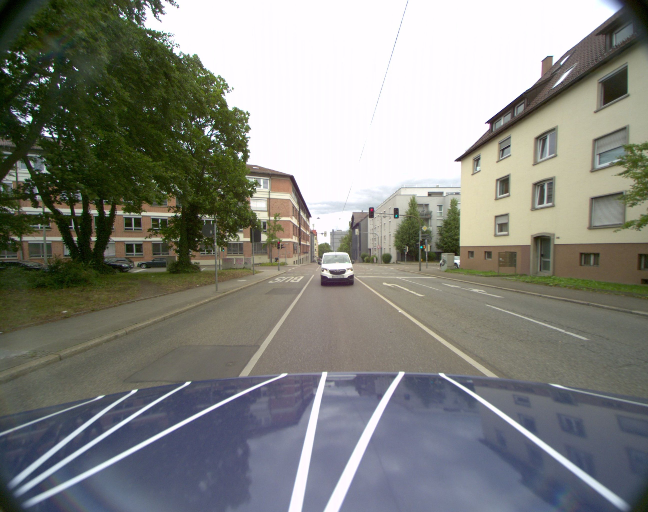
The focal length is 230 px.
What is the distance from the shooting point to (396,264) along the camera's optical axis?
39.2m

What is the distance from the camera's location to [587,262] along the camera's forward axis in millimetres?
12006

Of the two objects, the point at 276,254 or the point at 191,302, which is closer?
the point at 191,302

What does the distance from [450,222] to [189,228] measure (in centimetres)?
3859

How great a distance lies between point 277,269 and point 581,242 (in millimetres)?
25074

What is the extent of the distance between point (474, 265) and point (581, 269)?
8.76 m

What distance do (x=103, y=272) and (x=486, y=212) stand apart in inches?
1132

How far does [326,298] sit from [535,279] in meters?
12.9

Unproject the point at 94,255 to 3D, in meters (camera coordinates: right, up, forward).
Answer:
(-14.57, 0.16, 14.38)

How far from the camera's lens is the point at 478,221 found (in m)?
20.4

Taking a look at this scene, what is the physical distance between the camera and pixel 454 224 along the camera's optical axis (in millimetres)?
37774

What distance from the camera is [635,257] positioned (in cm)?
1000

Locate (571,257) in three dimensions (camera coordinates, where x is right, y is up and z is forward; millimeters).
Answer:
(13684, 53, 12629)

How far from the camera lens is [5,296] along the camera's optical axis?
726 cm

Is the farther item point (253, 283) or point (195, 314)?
point (253, 283)

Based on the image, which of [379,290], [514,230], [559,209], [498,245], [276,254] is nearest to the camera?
[379,290]

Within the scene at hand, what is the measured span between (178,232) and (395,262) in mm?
35843

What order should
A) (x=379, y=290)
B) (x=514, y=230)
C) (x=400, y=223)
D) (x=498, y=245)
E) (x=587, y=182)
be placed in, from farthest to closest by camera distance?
(x=400, y=223)
(x=498, y=245)
(x=514, y=230)
(x=587, y=182)
(x=379, y=290)

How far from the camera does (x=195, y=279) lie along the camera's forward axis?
13467 millimetres

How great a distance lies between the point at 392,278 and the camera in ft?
56.0

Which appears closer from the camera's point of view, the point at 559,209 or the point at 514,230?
the point at 559,209

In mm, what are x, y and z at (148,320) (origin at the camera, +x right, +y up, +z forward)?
(-4639, -1633, 5978)

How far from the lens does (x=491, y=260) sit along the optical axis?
62.6 ft
